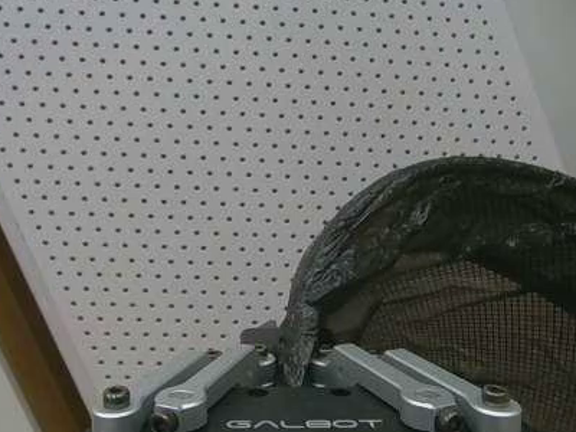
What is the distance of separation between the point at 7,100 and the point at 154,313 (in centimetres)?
24.4

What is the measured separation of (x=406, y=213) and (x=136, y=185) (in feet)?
1.16

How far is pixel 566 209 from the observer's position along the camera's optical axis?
264mm

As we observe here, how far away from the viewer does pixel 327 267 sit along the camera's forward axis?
22.5cm

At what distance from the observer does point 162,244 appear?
1.781 feet

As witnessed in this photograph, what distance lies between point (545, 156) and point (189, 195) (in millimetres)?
361

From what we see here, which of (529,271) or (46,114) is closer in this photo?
(529,271)

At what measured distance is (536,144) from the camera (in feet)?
1.91

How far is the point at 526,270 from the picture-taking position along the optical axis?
0.28 meters

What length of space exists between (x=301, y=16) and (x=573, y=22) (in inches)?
32.28

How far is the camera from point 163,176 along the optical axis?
0.54 meters

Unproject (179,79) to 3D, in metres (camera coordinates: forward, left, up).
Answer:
(0.531, 0.103, 0.129)

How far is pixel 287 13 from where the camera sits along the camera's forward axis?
1.763 ft

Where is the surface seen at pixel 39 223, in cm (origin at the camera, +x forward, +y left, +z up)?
(52.6, 23.6, -0.8)

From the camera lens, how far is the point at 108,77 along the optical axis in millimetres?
524

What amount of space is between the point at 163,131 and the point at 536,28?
88.5 centimetres

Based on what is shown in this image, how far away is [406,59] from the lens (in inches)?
21.90

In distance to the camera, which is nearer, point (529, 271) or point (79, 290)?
point (529, 271)

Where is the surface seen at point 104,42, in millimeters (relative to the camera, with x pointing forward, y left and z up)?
(519, 172, 162)

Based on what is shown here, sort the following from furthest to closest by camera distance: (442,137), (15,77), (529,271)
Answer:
1. (442,137)
2. (15,77)
3. (529,271)

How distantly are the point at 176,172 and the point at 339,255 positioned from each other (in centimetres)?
34.0

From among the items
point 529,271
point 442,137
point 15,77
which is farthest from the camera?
point 442,137

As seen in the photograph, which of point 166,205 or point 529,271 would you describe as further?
point 166,205
